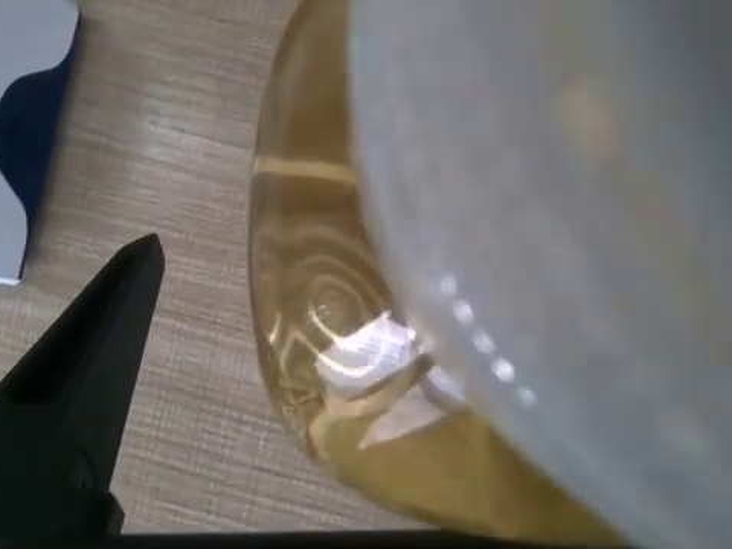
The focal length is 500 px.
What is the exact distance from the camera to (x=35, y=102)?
16.2cm

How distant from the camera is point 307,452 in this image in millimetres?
177

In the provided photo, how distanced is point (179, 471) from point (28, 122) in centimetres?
13.4

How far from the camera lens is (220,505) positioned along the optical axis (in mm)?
175

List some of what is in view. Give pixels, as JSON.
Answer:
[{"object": "bottle", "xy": [334, 343]}]

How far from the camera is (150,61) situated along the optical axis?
0.582 ft

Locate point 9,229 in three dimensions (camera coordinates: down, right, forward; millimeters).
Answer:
(-16, -123, 160)

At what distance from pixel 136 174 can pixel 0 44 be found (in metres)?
0.056

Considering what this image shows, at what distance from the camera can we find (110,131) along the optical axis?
6.91 inches

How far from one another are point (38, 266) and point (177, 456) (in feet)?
0.285

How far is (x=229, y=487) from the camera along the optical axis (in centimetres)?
17.5

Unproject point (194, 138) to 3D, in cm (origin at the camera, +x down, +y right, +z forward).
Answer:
(-5.0, -6.3, 17.7)

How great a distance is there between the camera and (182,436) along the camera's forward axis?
17.4 centimetres

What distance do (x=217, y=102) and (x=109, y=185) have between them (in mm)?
50

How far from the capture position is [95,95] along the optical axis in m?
0.176
